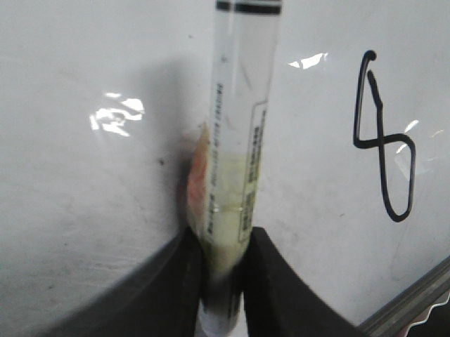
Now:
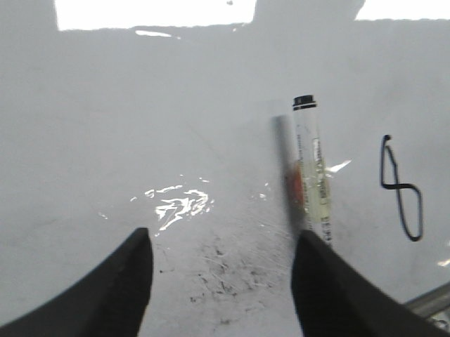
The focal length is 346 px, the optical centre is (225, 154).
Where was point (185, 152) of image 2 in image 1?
out of view
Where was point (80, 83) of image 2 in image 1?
out of view
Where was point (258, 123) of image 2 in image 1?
[71, 42]
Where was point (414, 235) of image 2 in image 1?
[400, 213]
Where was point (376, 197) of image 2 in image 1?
[344, 166]
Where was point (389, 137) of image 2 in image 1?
[373, 56]
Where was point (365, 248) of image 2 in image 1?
[323, 252]
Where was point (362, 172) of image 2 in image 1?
[321, 126]
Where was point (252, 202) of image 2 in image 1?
[79, 228]
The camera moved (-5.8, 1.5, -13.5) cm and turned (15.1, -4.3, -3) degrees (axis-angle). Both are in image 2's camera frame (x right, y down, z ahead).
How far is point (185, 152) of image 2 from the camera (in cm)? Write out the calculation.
Match in image 1: out of view, so can't triangulate
Depth by eye ≈ 21.7 cm
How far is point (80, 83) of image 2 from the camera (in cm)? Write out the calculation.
Match in image 1: out of view, so can't triangulate
Depth by eye ≈ 19.2 cm
